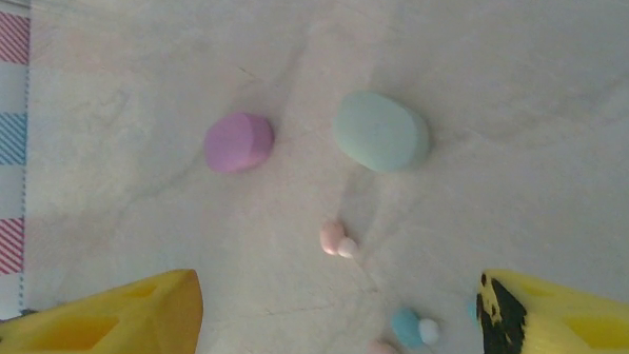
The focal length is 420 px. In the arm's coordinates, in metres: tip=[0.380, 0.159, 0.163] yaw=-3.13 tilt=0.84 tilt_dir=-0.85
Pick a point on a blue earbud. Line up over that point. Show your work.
Blue earbud: at (410, 326)
Where the gripper would land: (509, 234)
Gap right in the picture ≈ -0.055 m
Gap up in the picture ≈ -0.052 m
Picture right, in the arm's axes = (cos(yaw), sin(yaw)) = (cos(-3.13), sin(-3.13)) = (-1.000, -0.012)
Picture up, in the arm's axes = (-sin(yaw), cos(yaw)) = (0.012, -1.000)
Move = gap right × picture right + gap up × picture up = -0.055 × (-1.000, -0.012) + (-0.052) × (0.012, -1.000) = (0.054, 0.053) m
Target = tip + move = (0.380, 0.159) + (0.054, 0.053) = (0.434, 0.212) m
Length of the move = √(0.054² + 0.053²) = 0.076 m
Lined up before the move (within 0.02 m)? 0.076 ≥ 0.02, so no
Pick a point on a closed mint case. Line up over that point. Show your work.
Closed mint case: at (380, 131)
Where the gripper would land: (509, 234)
Gap right in the picture ≈ -0.058 m
Gap up in the picture ≈ 0.057 m
Picture right, in the arm's axes = (cos(yaw), sin(yaw)) = (cos(-3.13), sin(-3.13)) = (-1.000, -0.012)
Picture up, in the arm's axes = (-sin(yaw), cos(yaw)) = (0.012, -1.000)
Move = gap right × picture right + gap up × picture up = -0.058 × (-1.000, -0.012) + 0.057 × (0.012, -1.000) = (0.059, -0.056) m
Target = tip + move = (0.380, 0.159) + (0.059, -0.056) = (0.439, 0.103) m
Length of the move = √(0.059² + (-0.056)²) = 0.081 m
Lined up before the move (within 0.02 m)? 0.081 ≥ 0.02, so no
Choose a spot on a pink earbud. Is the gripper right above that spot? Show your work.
Pink earbud: at (337, 238)
Where the gripper would land: (509, 234)
Gap right in the picture ≈ -0.105 m
Gap up in the picture ≈ -0.007 m
Picture right, in the arm's axes = (cos(yaw), sin(yaw)) = (cos(-3.13), sin(-3.13)) = (-1.000, -0.012)
Picture up, in the arm's axes = (-sin(yaw), cos(yaw)) = (0.012, -1.000)
Move = gap right × picture right + gap up × picture up = -0.105 × (-1.000, -0.012) + (-0.007) × (0.012, -1.000) = (0.105, 0.008) m
Target = tip + move = (0.380, 0.159) + (0.105, 0.008) = (0.485, 0.167) m
Length of the move = √(0.105² + 0.008²) = 0.105 m
Lined up (within 0.02 m)? 0.105 ≥ 0.02, so no
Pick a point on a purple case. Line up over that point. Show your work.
Purple case: at (238, 141)
Where the gripper would land: (509, 234)
Gap right in the picture ≈ -0.178 m
Gap up in the picture ≈ 0.061 m
Picture right, in the arm's axes = (cos(yaw), sin(yaw)) = (cos(-3.13), sin(-3.13)) = (-1.000, -0.012)
Picture up, in the arm's axes = (-sin(yaw), cos(yaw)) = (0.012, -1.000)
Move = gap right × picture right + gap up × picture up = -0.178 × (-1.000, -0.012) + 0.061 × (0.012, -1.000) = (0.179, -0.059) m
Target = tip + move = (0.380, 0.159) + (0.179, -0.059) = (0.559, 0.100) m
Length of the move = √(0.179² + (-0.059)²) = 0.188 m
Lined up before the move (within 0.02 m)? 0.188 ≥ 0.02, so no
